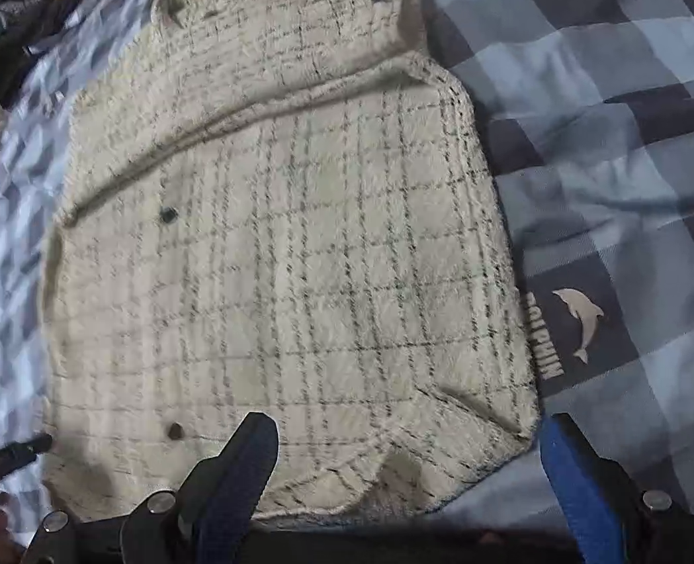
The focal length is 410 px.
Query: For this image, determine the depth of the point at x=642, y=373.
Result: 0.187 meters
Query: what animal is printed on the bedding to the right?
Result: It's a pale dolphin on a dark patch.
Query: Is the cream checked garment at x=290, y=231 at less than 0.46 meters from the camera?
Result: Yes
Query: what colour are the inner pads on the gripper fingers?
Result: blue
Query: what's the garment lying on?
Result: It's lying on a blue and grey checked fabric, like a bedspread.
